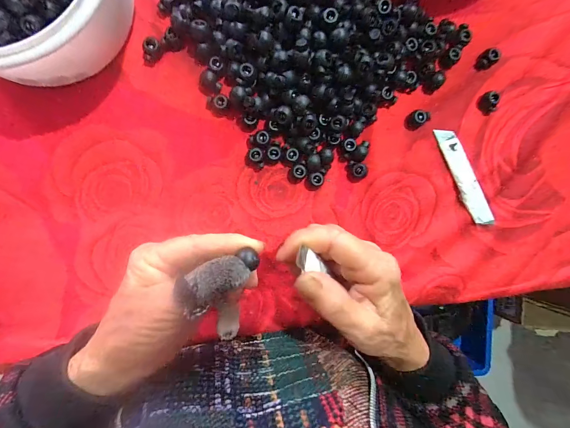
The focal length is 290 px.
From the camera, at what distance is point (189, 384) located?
20.6cm

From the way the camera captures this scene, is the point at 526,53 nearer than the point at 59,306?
No

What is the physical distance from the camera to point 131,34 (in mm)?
247

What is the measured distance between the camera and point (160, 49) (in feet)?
0.812

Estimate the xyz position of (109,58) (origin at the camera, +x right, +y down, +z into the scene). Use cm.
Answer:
(-14.6, -12.9, 23.8)

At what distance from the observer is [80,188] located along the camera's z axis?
0.833 feet

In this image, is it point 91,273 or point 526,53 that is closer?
point 91,273

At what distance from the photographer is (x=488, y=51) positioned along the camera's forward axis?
27.1 cm

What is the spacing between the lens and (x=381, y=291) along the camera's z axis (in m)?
0.185

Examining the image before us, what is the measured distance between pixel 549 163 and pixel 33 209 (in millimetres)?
488

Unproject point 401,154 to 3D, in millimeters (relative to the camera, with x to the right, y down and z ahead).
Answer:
(112, -57, 277)

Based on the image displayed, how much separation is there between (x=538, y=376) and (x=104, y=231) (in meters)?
1.300

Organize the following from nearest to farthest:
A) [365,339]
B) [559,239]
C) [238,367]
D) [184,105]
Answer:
[365,339] → [238,367] → [184,105] → [559,239]

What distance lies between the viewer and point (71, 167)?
9.93 inches

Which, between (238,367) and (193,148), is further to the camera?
(193,148)

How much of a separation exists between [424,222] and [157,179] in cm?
25.6

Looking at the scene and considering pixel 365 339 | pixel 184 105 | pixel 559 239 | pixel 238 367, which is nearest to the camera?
pixel 365 339

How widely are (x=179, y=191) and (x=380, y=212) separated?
189 millimetres

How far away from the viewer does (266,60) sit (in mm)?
242

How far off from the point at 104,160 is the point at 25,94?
0.080 metres

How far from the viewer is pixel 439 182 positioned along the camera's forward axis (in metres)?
0.280

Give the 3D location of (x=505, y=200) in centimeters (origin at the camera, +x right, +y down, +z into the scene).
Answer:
(22.5, -1.4, 29.5)

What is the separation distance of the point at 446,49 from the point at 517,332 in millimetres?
991
